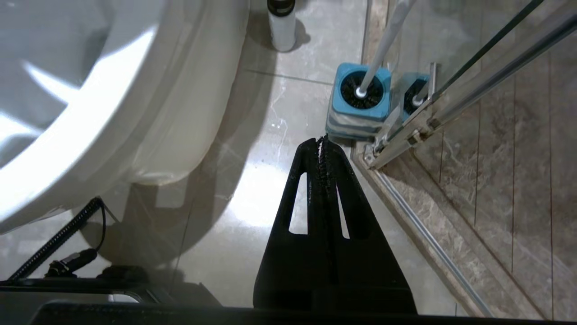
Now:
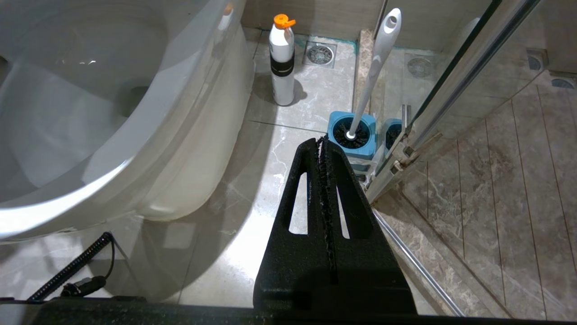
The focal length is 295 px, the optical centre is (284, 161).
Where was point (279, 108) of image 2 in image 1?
[278, 55]
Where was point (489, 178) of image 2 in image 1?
[511, 139]
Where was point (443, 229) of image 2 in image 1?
[455, 194]
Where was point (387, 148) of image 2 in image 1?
[405, 112]
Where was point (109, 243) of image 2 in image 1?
[99, 209]
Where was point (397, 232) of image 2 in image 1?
[406, 198]
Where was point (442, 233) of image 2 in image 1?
[454, 198]
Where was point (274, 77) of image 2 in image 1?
[271, 18]
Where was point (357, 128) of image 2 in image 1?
[369, 85]
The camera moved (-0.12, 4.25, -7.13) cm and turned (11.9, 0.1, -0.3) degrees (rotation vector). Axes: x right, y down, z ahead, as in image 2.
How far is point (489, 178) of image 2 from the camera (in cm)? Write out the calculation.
Same point in image 1: (511, 139)
Lens distortion: too large to triangulate
Estimated depth ≈ 70.4 cm
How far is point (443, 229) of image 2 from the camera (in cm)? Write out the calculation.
Same point in image 1: (455, 194)
Lens distortion: small
Corrected for the turn = (455, 194) rotated by (-11.9, -0.1, 0.3) degrees = (462, 259)
Disparity in y = 259 − 229 = 30 px
Pixels from centre = 259 − 161 = 98 px
Depth = (focal length × move down − pixels from centre × move ahead) / disparity = (295 × 4.25 − 98 × (-7.13)) / 30 = (1253.75 − (-698.74)) / 30 = 1952.49 / 30 = 65.1 cm
